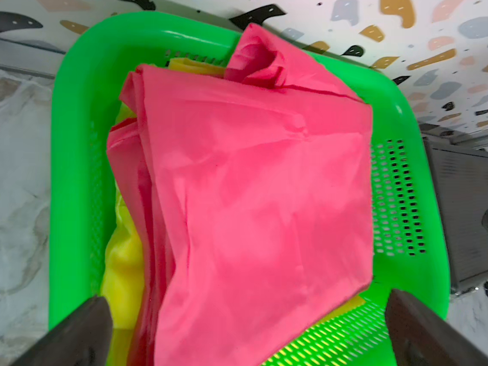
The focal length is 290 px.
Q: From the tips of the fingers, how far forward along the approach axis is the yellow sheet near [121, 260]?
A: 7.6 centimeters more.
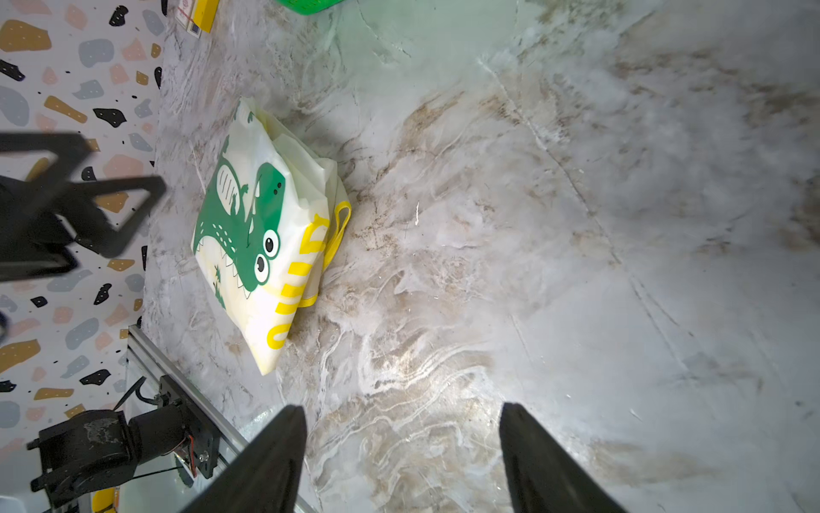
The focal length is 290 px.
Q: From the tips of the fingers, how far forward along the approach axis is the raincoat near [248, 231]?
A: 19.1 centimeters more.
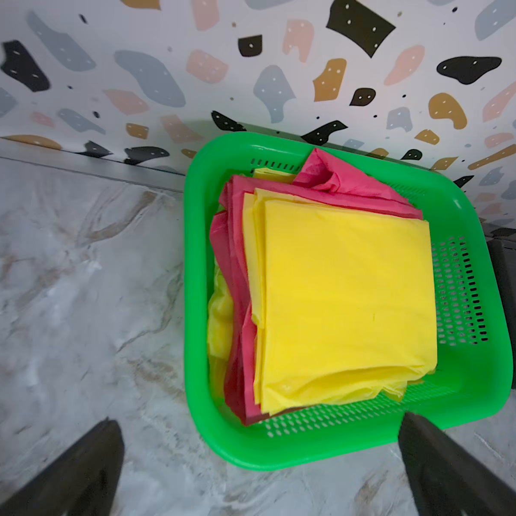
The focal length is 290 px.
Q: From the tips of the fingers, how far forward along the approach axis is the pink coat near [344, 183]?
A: 22.7 centimeters more.
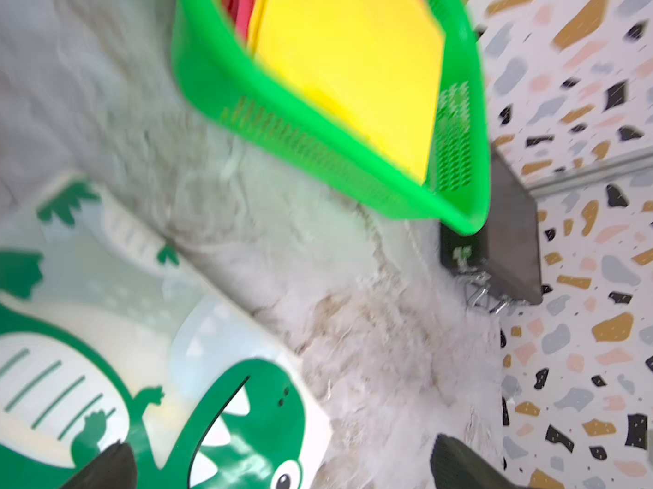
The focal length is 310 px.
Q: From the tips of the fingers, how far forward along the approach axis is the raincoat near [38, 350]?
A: 4.5 centimeters more.
